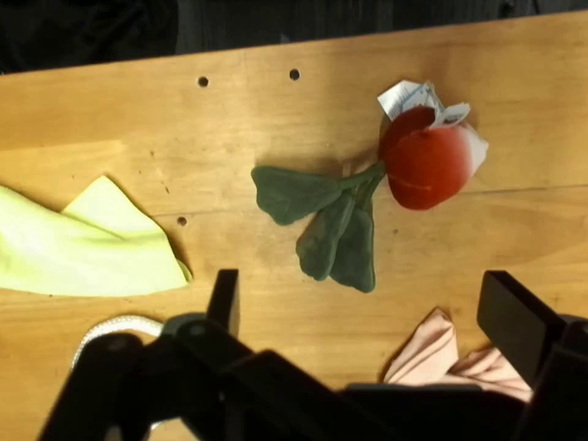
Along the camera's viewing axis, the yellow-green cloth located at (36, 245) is 416 mm out.
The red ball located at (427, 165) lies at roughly 331 mm from the camera.
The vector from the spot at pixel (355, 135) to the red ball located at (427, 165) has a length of 89 mm.
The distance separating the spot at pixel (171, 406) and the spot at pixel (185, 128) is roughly 326 mm.
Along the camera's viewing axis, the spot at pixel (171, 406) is 113 mm out.
